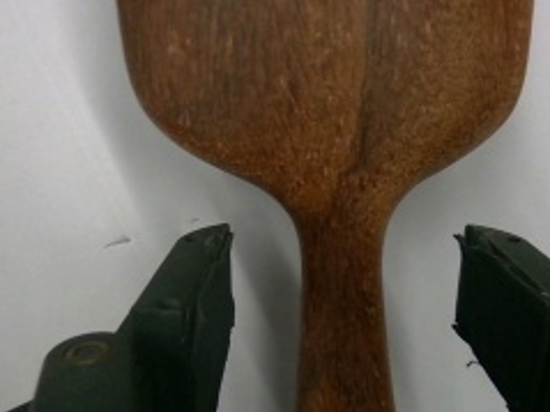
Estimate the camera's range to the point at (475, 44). about 93 millimeters
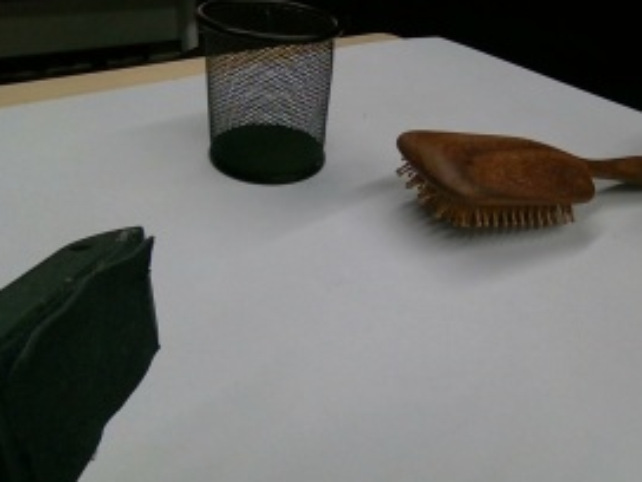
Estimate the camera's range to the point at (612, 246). about 325 millimeters
